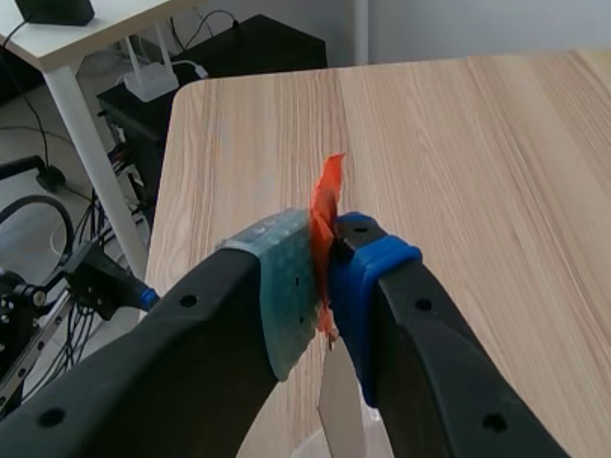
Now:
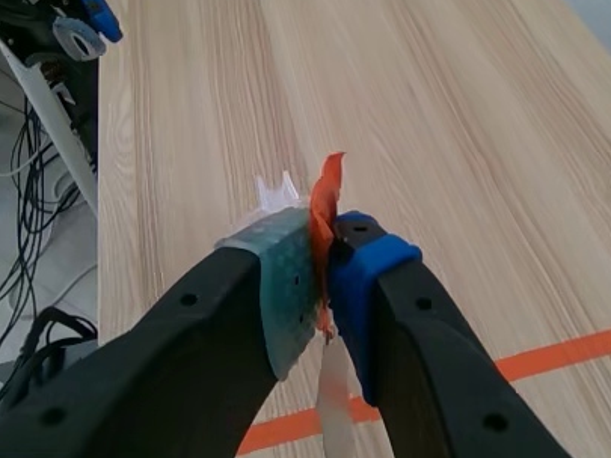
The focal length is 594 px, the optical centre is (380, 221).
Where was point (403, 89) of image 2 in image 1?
[508, 236]
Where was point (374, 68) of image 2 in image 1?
[474, 206]
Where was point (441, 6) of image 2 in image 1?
[553, 133]
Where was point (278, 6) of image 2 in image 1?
[365, 121]
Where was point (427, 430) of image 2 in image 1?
on the gripper
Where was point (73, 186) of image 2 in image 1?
[128, 270]
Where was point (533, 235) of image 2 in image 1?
out of view
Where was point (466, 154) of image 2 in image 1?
[588, 333]
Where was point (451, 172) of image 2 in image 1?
[569, 357]
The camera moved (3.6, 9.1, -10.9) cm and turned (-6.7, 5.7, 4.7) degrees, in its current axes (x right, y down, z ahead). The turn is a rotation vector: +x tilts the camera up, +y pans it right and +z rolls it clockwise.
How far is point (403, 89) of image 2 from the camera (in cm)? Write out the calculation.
In image 1: (508, 236)
Lens distortion: small
Corrected for the turn = (508, 236) rotated by (6.7, -5.7, -4.7) degrees = (446, 159)
Shift in y = 159 − 89 = 70 px
Pixels from centre = 159 − 221 = -62 px
Depth = (focal length × move down − pixels from centre × move ahead) ÷ shift = (594 × 9.1 − (-62) × (-10.9)) ÷ 70 = (5405.4 − 675.8) ÷ 70 = 4729.6 ÷ 70 = 67.6 cm
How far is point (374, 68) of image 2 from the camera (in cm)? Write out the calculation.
In image 1: (474, 206)
Lens distortion: small
Corrected for the turn = (474, 206) rotated by (6.7, -5.7, -4.7) degrees = (410, 131)
Shift in y = 131 − 68 = 63 px
Pixels from centre = 131 − 221 = -90 px
Depth = (focal length × move down − pixels from centre × move ahead) ÷ shift = (594 × 9.1 − (-90) × (-10.9)) ÷ 63 = (5405.4 − 981) ÷ 63 = 4424.4 ÷ 63 = 70.2 cm
